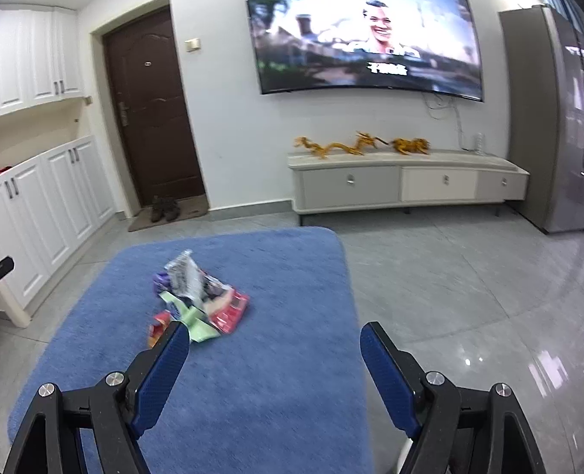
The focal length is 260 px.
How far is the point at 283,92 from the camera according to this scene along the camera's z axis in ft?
4.497

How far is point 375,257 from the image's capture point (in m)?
1.284

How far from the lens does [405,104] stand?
57.09 inches

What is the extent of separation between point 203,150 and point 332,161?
0.832 m

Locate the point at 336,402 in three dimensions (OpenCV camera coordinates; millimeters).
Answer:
(53, 185, 252)

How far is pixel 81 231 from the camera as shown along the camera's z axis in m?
1.626

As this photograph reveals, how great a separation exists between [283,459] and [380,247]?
1.263m

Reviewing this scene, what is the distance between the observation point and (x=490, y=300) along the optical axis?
3.006 feet

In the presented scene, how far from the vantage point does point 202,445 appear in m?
0.208

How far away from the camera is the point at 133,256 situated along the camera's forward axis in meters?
0.587

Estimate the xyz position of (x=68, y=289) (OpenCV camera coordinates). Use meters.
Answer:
(-1.479, 0.326, 1.255)

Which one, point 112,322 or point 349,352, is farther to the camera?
point 112,322

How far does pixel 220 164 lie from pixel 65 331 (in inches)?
56.84

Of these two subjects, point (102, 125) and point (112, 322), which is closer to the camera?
point (112, 322)

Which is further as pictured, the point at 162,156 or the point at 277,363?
the point at 162,156

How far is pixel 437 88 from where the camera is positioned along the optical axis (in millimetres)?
1315

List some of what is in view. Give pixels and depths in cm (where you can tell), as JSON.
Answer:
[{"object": "grey fridge", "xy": [557, 121]}, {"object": "blue rug", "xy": [270, 407], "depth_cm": 25.2}, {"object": "TV cabinet", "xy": [407, 181], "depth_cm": 143.5}, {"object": "wall TV", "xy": [364, 35]}]

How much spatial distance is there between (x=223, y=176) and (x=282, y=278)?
1.387 metres
